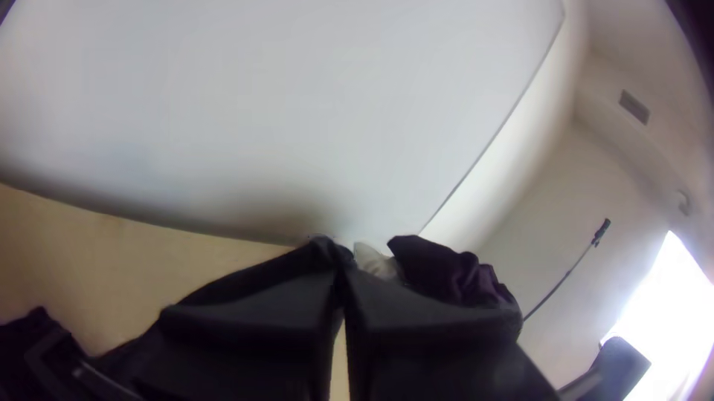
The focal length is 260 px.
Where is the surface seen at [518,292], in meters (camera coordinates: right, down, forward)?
(1.215, 0.590, 1.358)

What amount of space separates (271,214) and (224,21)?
0.404 meters

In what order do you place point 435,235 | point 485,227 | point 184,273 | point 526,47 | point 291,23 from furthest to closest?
point 485,227
point 435,235
point 526,47
point 291,23
point 184,273

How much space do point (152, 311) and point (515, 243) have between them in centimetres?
188.0

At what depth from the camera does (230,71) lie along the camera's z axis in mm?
330

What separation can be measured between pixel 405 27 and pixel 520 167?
3.585ft

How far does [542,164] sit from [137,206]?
1982 mm

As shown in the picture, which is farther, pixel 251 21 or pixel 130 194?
pixel 130 194

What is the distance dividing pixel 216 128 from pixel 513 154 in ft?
3.814

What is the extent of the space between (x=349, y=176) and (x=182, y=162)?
14.46 inches

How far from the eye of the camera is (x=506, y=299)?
427 mm

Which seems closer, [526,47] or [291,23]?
[291,23]

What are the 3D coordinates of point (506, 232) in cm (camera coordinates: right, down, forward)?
(115.9, 18.5, 150.3)

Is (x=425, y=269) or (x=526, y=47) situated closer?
(x=425, y=269)

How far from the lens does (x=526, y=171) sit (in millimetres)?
1181

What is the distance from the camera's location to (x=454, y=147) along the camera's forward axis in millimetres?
715

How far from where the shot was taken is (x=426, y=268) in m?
0.431

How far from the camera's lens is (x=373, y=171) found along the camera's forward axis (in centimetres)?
62.4

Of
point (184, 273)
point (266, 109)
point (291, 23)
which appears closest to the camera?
point (184, 273)

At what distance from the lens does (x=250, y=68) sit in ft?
1.125

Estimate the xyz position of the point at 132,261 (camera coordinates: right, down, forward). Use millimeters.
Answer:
(-252, 68, 232)

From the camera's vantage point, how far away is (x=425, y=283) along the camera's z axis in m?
0.411

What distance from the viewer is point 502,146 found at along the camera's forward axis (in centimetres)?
86.6
